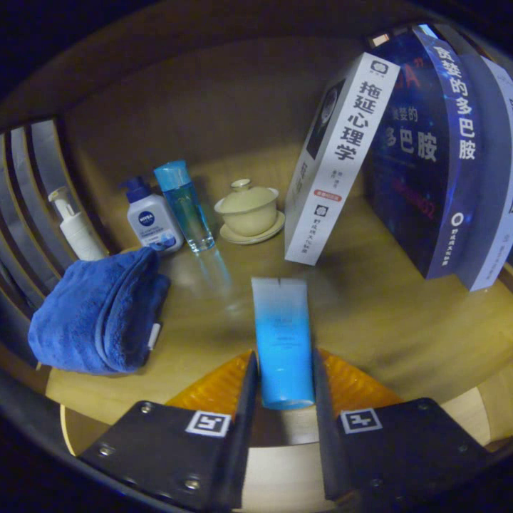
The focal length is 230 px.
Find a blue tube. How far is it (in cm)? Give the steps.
Pixel: (276, 351)
Edges: (256, 344), (309, 340)
Apparent size = sqrt((309 - 256)^2 + (344 - 340)^2) = 53 px
Physical size: about 3.4 cm
Distance = focal length * physical size / apparent size = 230 * 3.4 / 53 = 14.8 cm
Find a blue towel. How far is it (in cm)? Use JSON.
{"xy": [92, 321], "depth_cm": 13.9}
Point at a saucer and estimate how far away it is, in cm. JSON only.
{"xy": [228, 234], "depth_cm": 29.2}
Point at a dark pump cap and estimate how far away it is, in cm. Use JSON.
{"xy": [140, 191], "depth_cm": 25.0}
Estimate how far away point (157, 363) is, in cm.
16.6
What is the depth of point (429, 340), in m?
0.14
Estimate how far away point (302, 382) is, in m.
0.12
